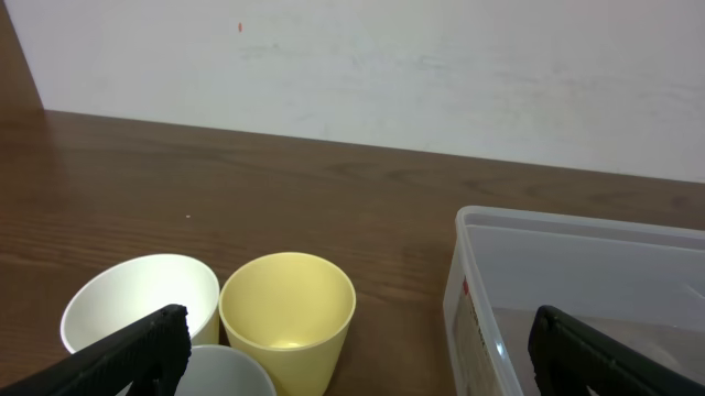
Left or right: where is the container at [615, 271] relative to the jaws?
right
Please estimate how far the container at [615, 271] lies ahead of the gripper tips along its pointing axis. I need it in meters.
0.182m
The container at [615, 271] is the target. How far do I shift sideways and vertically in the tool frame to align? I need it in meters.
0.227m right and 0.119m down
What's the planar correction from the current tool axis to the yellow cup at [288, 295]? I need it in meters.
0.047m left and 0.099m down
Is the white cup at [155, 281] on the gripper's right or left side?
left
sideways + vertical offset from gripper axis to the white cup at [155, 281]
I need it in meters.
0.128m left and 0.075m down
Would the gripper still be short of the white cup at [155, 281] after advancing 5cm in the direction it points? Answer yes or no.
yes
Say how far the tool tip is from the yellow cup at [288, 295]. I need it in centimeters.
16.9cm
